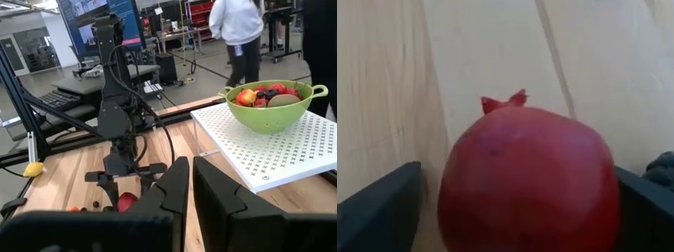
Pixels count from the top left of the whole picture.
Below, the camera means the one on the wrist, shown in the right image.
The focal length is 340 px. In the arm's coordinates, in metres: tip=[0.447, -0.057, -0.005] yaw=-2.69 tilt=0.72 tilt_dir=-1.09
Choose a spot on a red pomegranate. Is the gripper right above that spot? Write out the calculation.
Red pomegranate: at (527, 201)
Going straight down, the gripper lands at: (513, 176)
Offset right in the image ~ 0.000 m
Offset up in the image ~ -0.013 m
Image right, in the arm's axes = (cos(yaw), sin(yaw)) = (cos(-2.69), sin(-2.69)) = (-0.900, -0.436)
Image up, in the arm's axes = (-sin(yaw), cos(yaw)) = (0.436, -0.900)
Move = offset right * image right + offset up * image up = 0.000 * (-0.900, -0.436) + (-0.013) * (0.436, -0.900) = (-0.006, 0.012) m
Goal = tip + move = (0.447, -0.057) + (-0.006, 0.012) = (0.441, -0.045) m
Distance to move = sqrt((-0.006)**2 + 0.012**2) = 0.013 m
Lined up (within 0.02 m)? 0.013 < 0.02, so yes
